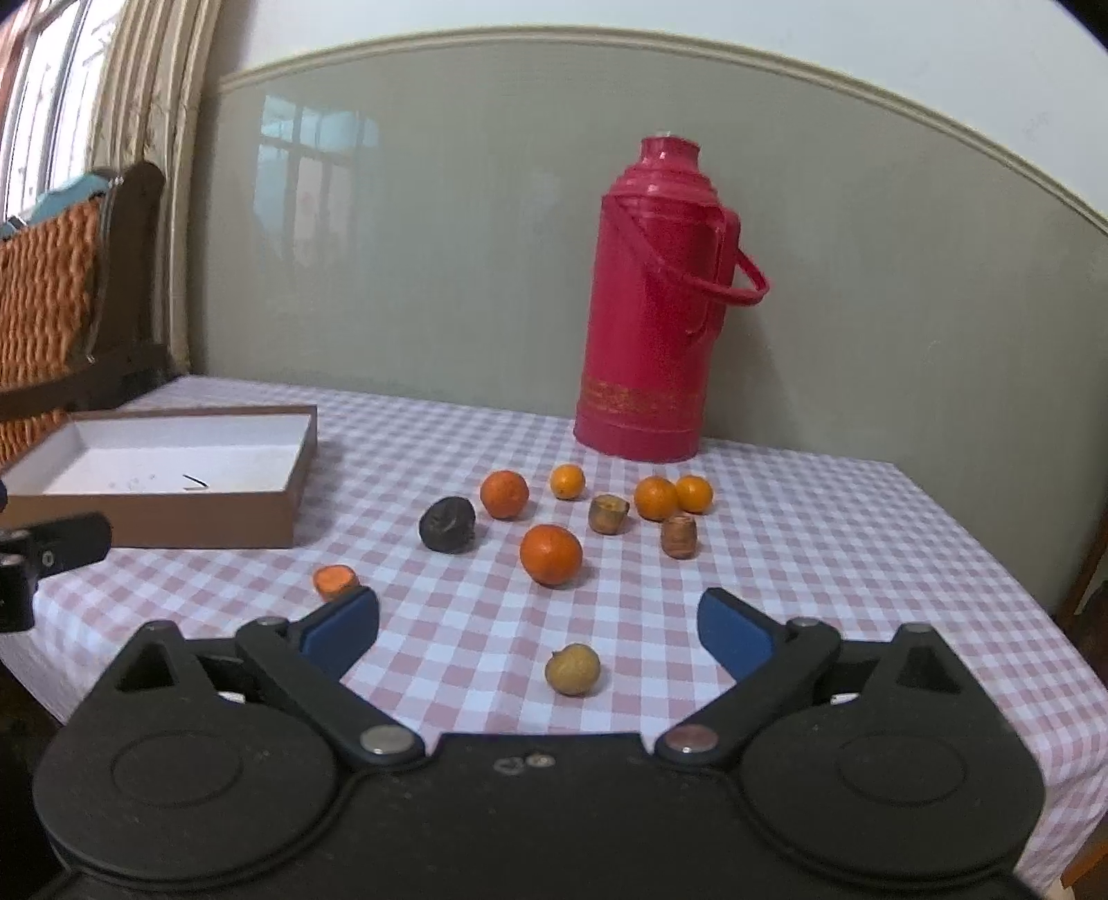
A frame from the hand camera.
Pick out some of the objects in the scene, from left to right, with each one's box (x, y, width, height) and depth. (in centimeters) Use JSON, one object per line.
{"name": "brown box lid", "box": [0, 406, 317, 143], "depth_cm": 42.3}
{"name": "black wrinkled fruit", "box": [418, 496, 58, 58], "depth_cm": 35.8}
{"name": "orange fruit", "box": [480, 470, 49, 50], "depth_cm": 40.6}
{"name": "orange fruit", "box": [519, 524, 64, 63], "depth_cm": 32.7}
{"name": "small yellow-brown fruit", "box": [545, 643, 56, 53], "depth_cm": 24.2}
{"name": "orange fruit", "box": [549, 464, 37, 37], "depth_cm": 45.4}
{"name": "red thermos flask", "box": [574, 134, 195, 328], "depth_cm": 48.9}
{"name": "brown cylindrical nut", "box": [588, 494, 41, 42], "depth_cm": 40.5}
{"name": "orange fruit", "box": [634, 476, 45, 45], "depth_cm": 42.8}
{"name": "brown cylindrical nut", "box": [661, 513, 36, 46], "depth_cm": 37.7}
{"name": "orange fruit", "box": [675, 475, 39, 39], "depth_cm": 44.7}

